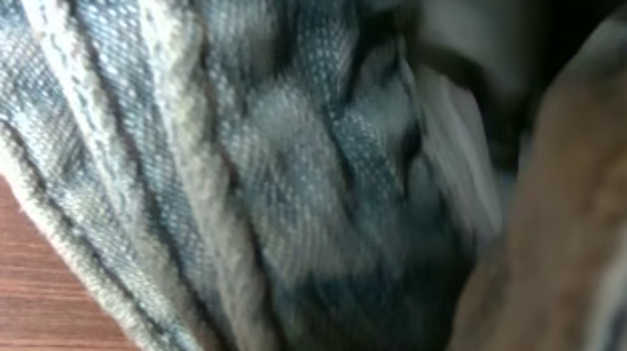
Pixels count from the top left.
**Question:** Check: the spot at pixel x=23, y=237 nearer than 480 mm to camera?
**Answer:** Yes

**Question:** How far away does the spot at pixel x=41, y=289 sit from the point where this was shot?
**Answer:** About 248 mm from the camera.

**Question:** I'd like the distance from the camera to the spot at pixel x=5, y=213.
**Answer:** Around 244 mm.

